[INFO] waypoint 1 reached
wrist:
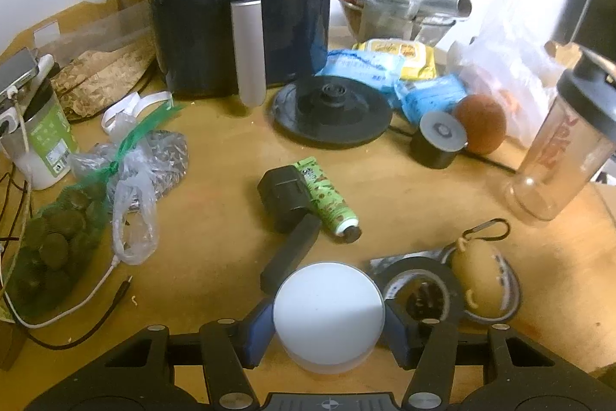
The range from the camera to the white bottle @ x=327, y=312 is 0.123 m.
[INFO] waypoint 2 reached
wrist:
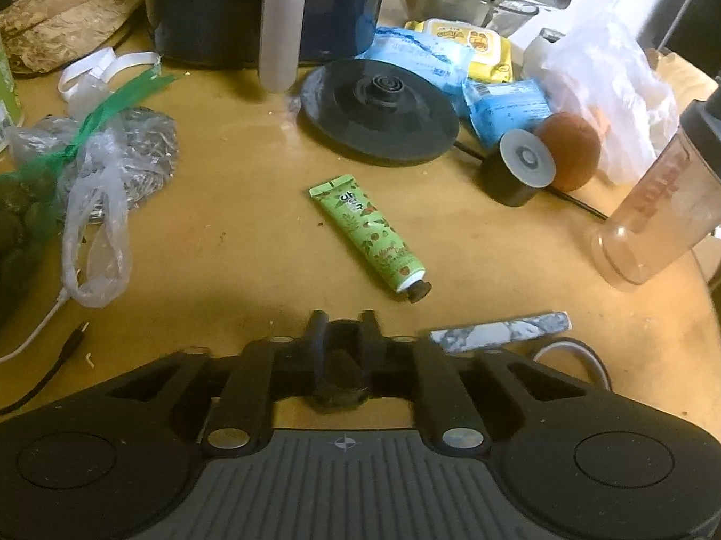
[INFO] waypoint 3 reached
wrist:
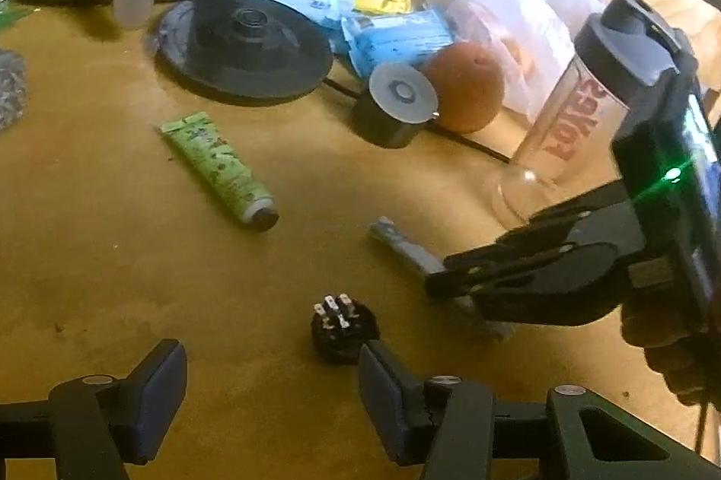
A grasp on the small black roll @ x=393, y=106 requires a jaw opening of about 0.047 m.
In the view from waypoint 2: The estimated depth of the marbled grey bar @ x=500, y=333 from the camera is 0.224 m.
